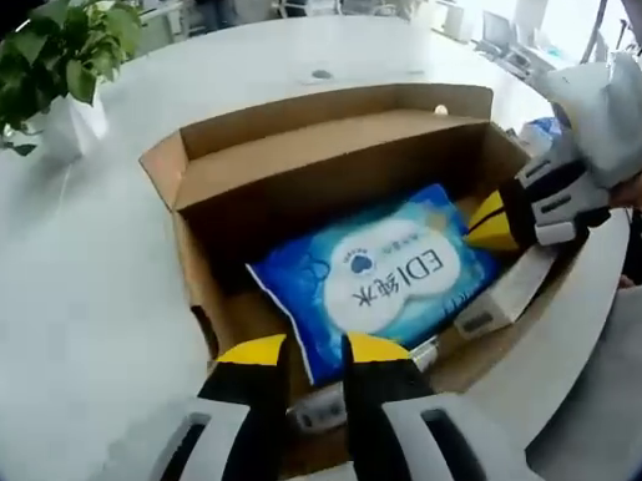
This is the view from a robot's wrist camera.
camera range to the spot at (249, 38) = 22.2 in
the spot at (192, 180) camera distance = 7.2 in
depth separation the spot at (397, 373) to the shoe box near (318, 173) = 3.7 in
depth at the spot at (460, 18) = 103.7 in
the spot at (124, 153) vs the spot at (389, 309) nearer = the spot at (389, 309)
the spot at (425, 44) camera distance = 23.5 in
